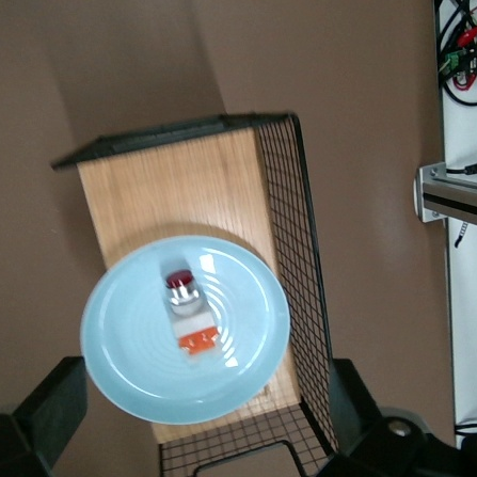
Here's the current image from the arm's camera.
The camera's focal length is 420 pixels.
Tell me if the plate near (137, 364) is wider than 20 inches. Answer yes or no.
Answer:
No
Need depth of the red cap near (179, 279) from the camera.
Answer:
Depth: 13.9 inches.
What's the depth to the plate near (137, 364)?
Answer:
The depth is 14.8 inches.
